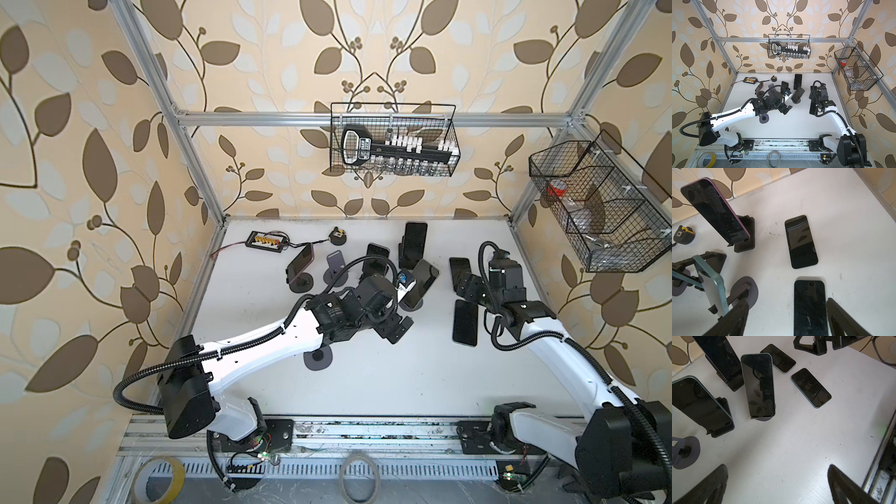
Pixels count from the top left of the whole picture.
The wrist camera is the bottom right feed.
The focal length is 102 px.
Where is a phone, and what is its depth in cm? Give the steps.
Position in the image: (758, 388)
Opposite edges: (756, 353), (761, 421)
Size in pixels = √((761 − 756)² + (421 − 353)²) = 68 px
Actual size ≈ 18.1 cm
Distance from the camera = focal length × actual size / size in pixels = 102 × 18.1 / 68 = 27.2 cm
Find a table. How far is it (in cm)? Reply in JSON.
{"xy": [789, 448], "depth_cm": 29.7}
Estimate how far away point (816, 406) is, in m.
0.331
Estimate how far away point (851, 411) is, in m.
0.328
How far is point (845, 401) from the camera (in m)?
0.341
